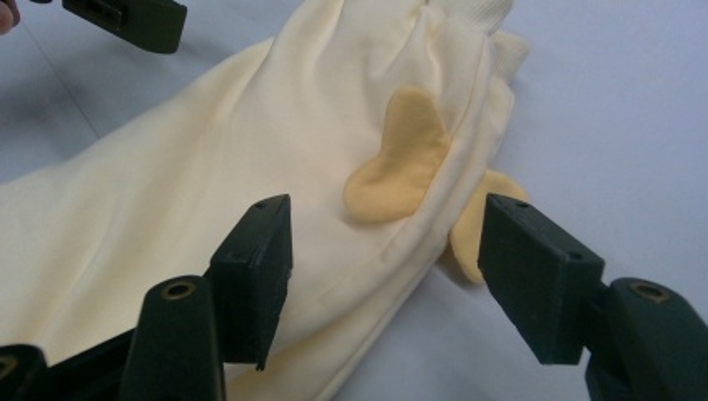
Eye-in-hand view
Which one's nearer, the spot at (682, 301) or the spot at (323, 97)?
spot at (682, 301)
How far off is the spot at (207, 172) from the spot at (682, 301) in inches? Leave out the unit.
6.6
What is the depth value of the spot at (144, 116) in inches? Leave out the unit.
6.9
